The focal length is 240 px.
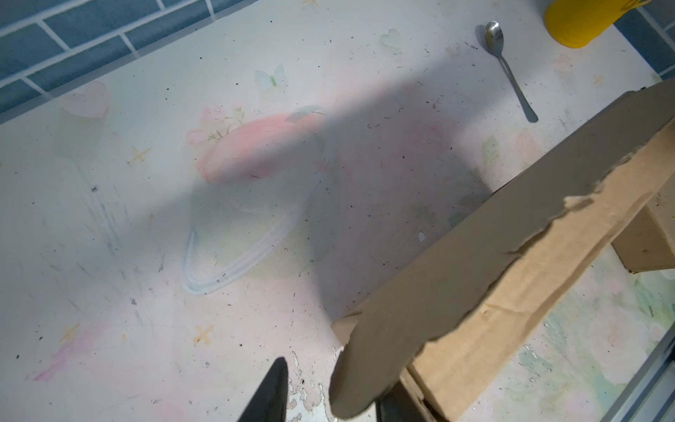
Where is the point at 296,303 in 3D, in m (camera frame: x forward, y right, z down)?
(0.283, -0.038, 0.081)

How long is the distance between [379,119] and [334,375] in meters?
0.327

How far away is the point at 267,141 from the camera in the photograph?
31.6 cm

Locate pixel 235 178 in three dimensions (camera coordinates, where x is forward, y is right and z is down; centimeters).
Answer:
(30.3, -12.0, -6.2)

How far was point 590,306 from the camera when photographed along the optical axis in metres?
0.324

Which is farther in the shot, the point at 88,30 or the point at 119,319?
the point at 88,30

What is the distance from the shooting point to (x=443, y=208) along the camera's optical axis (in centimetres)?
32.6

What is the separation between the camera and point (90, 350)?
25.3cm

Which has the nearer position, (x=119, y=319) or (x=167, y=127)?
(x=119, y=319)

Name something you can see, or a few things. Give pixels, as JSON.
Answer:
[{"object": "paper box", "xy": [512, 273]}]

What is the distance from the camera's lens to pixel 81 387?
0.247 metres

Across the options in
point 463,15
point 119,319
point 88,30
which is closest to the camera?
point 119,319

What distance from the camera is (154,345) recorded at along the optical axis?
0.261 metres

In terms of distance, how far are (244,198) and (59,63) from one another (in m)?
0.288

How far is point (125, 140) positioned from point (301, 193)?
0.228m

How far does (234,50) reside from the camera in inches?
13.22

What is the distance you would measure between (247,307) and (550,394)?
391mm

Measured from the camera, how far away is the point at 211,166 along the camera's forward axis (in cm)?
30.2
